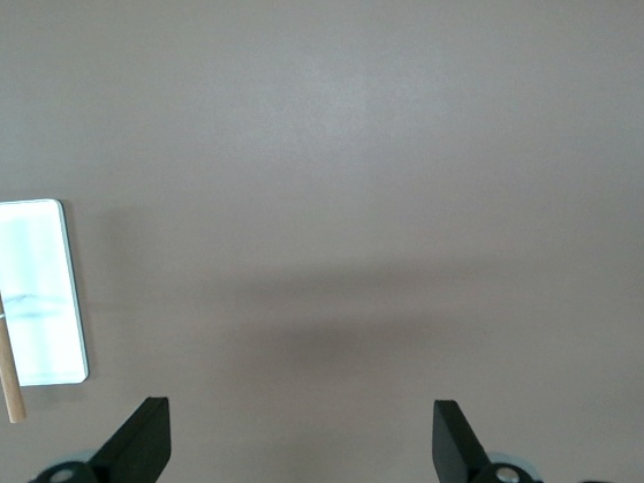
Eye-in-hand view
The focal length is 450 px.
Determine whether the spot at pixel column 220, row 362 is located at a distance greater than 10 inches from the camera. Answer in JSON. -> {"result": true}
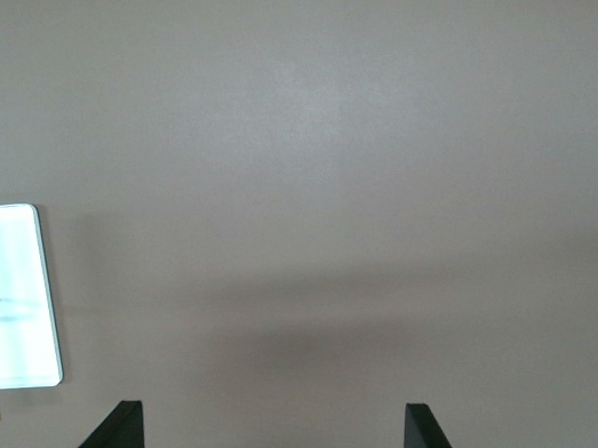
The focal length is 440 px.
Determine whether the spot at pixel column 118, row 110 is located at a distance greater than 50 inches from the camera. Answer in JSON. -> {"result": false}
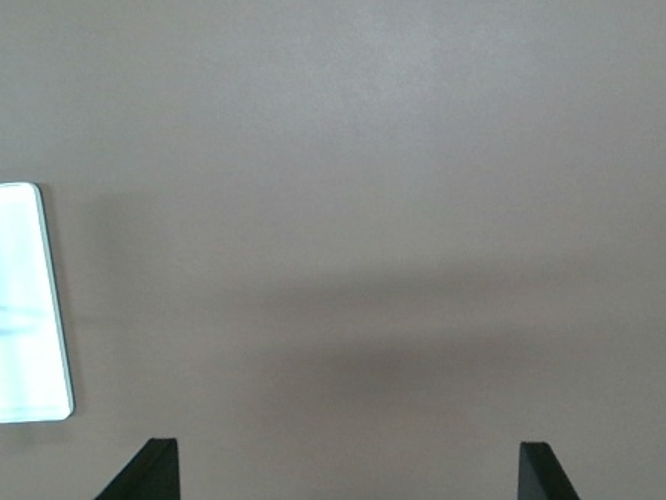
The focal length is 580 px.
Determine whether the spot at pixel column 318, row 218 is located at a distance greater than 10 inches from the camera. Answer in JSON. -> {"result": true}
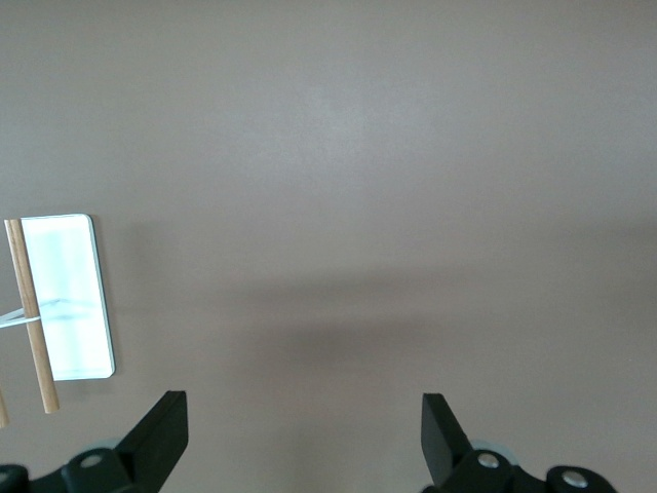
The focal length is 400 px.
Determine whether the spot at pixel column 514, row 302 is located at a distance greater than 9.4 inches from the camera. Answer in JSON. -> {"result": true}
